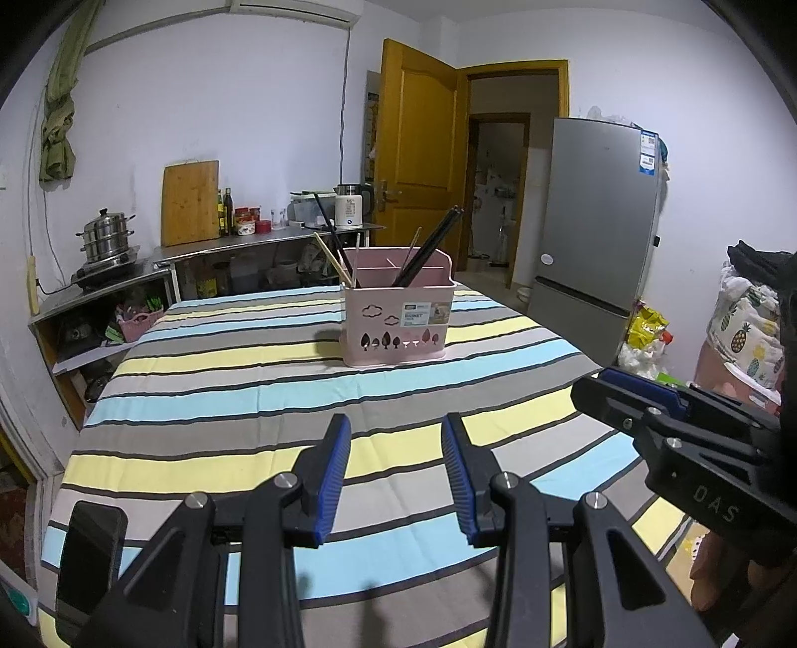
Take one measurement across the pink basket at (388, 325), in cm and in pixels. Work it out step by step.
Actual span ≈ 14.1 cm
Edges: (344, 305), (450, 310)
Span in pixels = √((450 − 344)² + (310 − 305)²) = 106 px
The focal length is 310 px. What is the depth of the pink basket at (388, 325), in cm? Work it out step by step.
Distance from the camera = focal length × actual span / span in pixels = 310 × 14.1 / 106 = 41.2 cm
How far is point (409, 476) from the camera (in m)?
0.254
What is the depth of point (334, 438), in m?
0.102
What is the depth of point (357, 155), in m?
1.784
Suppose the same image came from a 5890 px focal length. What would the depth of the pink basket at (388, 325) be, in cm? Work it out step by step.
Distance from the camera = focal length × actual span / span in pixels = 5890 × 14.1 / 106 = 783.5 cm
